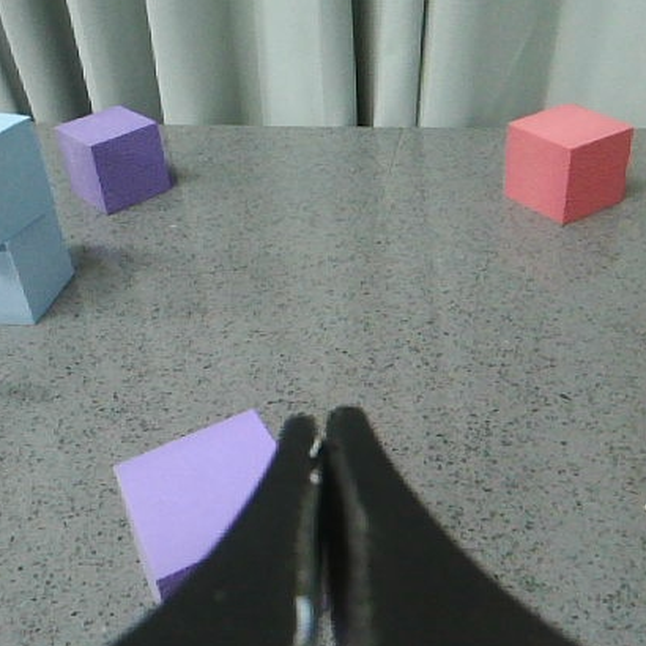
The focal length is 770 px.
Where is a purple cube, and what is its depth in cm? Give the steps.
Pixel: (114, 158)
Endpoints: (67, 175), (161, 143)
Size in pixels = √((161 - 67)² + (175 - 143)²) = 99 px
Actual size ≈ 8.3 cm
Distance = focal length × actual size / size in pixels = 770 × 8.3 / 99 = 64.6 cm
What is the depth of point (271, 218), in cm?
59.3
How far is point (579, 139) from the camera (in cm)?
53.6
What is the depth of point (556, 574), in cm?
32.1
